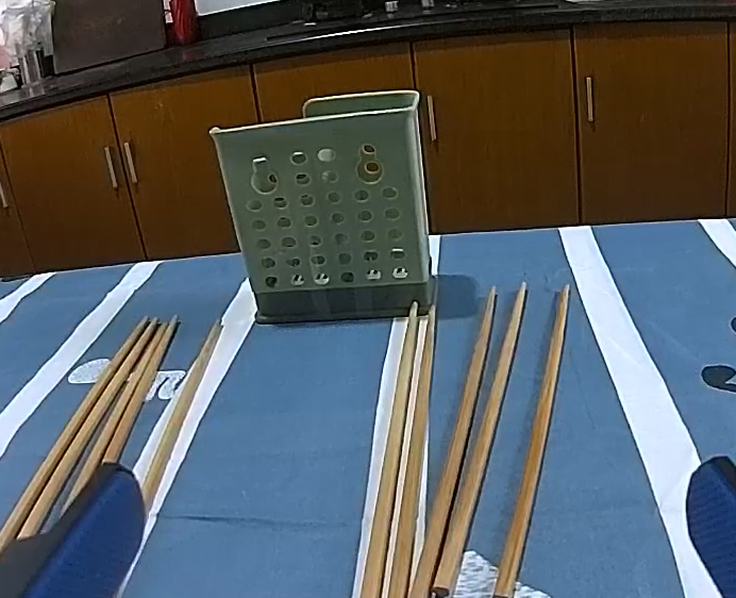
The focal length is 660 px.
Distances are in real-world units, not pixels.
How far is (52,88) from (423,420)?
5.552 feet

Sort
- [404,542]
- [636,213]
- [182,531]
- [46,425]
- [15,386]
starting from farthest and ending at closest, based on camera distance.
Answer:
[636,213], [15,386], [46,425], [182,531], [404,542]

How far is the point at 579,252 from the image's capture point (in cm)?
50.5

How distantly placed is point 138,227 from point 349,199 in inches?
54.31

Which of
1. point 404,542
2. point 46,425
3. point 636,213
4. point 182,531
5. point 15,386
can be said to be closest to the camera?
point 404,542

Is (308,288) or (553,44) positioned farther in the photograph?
(553,44)

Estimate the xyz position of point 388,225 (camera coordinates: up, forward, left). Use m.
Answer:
(0.048, 0.424, -0.013)

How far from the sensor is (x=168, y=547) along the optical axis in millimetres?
280

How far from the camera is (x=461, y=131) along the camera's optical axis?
1.509 m

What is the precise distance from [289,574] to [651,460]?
175 millimetres

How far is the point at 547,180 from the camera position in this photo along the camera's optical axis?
1551 mm

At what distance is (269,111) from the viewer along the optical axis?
1508mm

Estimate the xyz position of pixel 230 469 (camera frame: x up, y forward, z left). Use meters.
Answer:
(-0.088, 0.327, 0.072)

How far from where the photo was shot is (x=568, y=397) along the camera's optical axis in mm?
341

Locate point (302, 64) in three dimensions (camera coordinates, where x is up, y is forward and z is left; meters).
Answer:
(0.546, 1.456, 0.158)

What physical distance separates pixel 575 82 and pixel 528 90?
119 millimetres

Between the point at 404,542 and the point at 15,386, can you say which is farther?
the point at 15,386

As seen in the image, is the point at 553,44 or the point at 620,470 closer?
the point at 620,470

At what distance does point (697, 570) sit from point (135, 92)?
5.200 ft

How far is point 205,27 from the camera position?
6.382 ft

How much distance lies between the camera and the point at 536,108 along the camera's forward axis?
58.00 inches

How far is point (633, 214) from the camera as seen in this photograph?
1.577 metres

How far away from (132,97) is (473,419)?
56.88 inches
